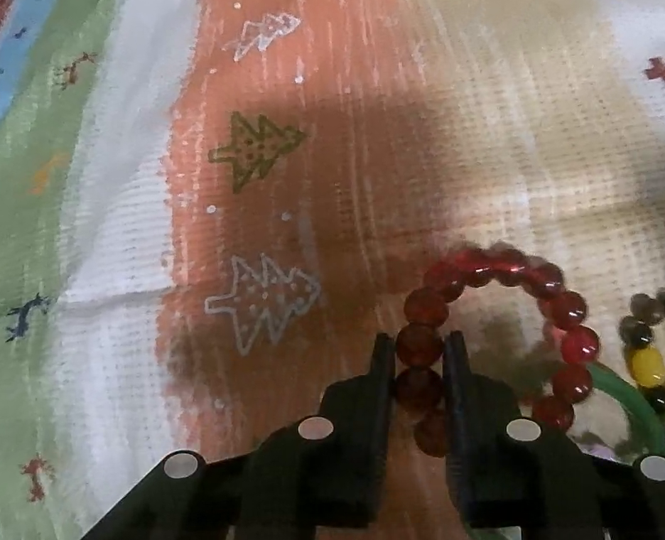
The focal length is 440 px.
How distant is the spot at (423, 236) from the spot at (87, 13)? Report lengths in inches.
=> Approx. 12.4 inches.
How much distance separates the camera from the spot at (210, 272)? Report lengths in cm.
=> Approx. 16.3 centimeters.
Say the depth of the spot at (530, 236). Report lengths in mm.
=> Approx. 142 millimeters.
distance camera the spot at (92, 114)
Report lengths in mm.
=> Approx. 213 millimeters.
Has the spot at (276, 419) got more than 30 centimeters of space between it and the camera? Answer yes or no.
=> No.
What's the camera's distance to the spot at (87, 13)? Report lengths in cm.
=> Approx. 25.9 centimeters.
